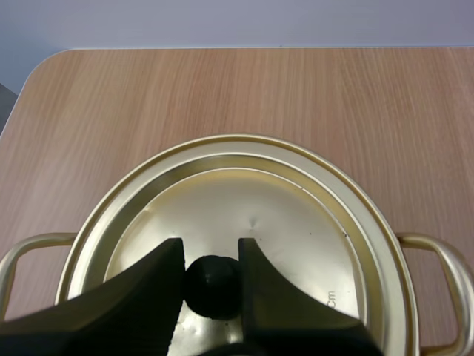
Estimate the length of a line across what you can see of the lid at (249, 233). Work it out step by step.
Physical size ≈ 15.2 cm
Endpoints: (95, 209), (402, 258)
Size in pixels = √((402 − 95)² + (258 − 209)²) = 311 px
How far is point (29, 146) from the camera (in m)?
0.271
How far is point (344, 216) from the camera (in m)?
0.140
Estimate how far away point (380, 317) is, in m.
0.124
